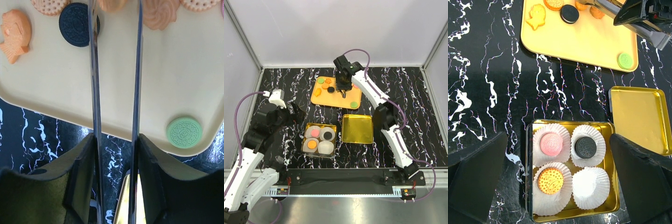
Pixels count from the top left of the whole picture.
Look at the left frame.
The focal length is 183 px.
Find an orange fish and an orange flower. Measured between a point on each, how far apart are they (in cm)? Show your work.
Orange fish: at (15, 35), depth ≈ 21.2 cm
Orange flower: at (159, 13), depth ≈ 18.7 cm
Difference in the image plane ≈ 16.3 cm
Depth difference = 21.2 - 18.7 = 2.5 cm
Distance = √(difference in the image plane² + depth difference²) = √(16.3² + 2.5²) = 16.5 cm
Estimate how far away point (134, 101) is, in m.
0.235
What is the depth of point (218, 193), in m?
0.035
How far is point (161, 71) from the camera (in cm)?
21.8
